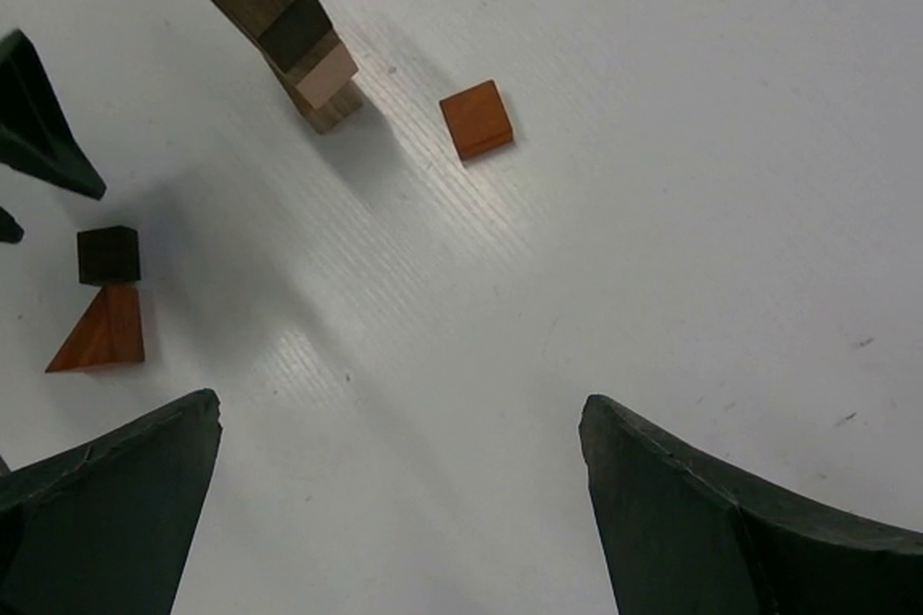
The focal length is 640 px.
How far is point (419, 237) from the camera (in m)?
0.335
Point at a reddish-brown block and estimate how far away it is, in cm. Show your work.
Position in the image: (474, 113)
Edge pixels: (465, 90), (489, 150)
Size in the image = √((489 − 465)² + (150 − 90)²) = 65 px
Real size ≈ 3.2 cm
Distance from the camera = focal length × real size / size in the image = 640 × 3.2 / 65 = 31.5 cm
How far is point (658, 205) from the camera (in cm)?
31.5
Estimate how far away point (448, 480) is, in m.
0.325
